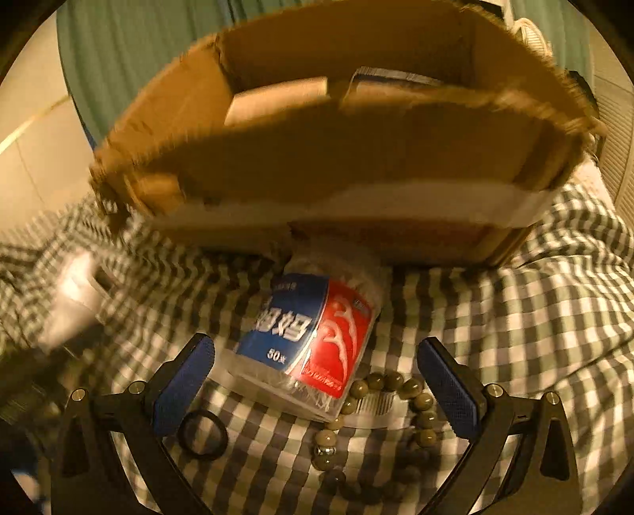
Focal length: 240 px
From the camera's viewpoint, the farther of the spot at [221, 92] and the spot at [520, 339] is the spot at [221, 92].
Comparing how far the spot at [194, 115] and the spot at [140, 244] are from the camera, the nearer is the spot at [194, 115].
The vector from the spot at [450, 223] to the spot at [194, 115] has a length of 22.2 centimeters.
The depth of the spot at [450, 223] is 9.5 centimeters.
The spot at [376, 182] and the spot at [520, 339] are 12.3 centimeters apart.
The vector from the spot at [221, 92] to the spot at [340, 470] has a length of 33.3 centimeters.
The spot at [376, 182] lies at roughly 7.6 centimeters from the camera.
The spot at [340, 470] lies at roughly 9.9 centimeters from the camera.
